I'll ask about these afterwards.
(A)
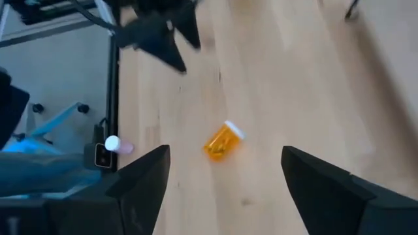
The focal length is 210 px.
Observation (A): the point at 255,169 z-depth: 37.6 cm
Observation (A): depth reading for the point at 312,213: 8.2 cm
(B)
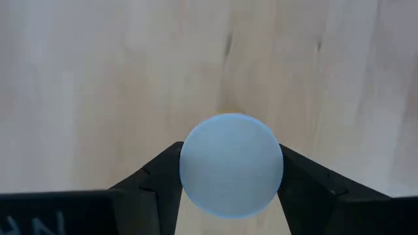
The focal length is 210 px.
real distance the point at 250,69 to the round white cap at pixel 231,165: 14.1 cm
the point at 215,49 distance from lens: 20.5 cm
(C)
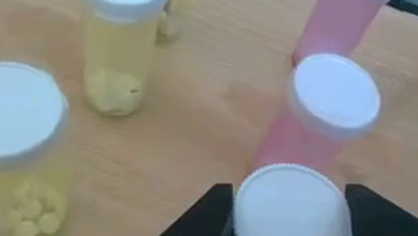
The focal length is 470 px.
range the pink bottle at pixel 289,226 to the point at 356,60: 14.7 cm
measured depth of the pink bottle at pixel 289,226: 9.4 cm
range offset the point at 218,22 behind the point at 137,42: 7.3 cm
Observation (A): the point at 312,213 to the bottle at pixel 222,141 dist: 30.4 cm
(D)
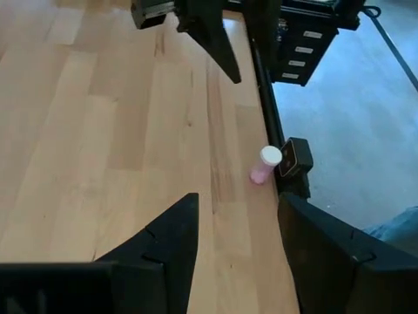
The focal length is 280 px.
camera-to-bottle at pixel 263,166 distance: 36.6 cm
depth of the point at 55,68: 45.5 cm
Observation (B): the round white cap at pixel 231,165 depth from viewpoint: 8.8 cm
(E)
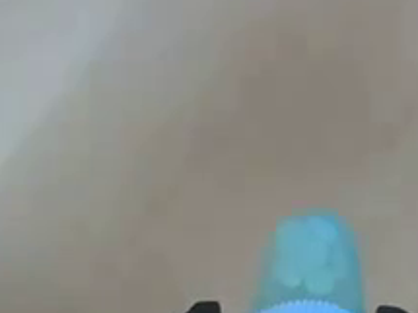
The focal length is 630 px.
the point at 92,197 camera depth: 22.2 cm
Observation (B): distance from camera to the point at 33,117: 20.9 cm
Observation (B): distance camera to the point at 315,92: 21.1 cm
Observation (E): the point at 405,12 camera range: 20.2 cm
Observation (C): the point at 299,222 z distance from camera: 9.5 cm
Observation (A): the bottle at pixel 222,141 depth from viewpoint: 38.5 cm
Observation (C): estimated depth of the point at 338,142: 13.6 cm
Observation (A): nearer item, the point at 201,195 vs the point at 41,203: the point at 41,203
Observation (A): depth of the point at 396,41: 35.7 cm
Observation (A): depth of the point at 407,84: 33.1 cm
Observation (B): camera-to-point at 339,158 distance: 21.8 cm
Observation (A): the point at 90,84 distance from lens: 153.4 cm
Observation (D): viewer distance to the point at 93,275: 3.5 cm
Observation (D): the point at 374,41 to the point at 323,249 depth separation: 227.9 cm
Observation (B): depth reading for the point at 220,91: 20.9 cm
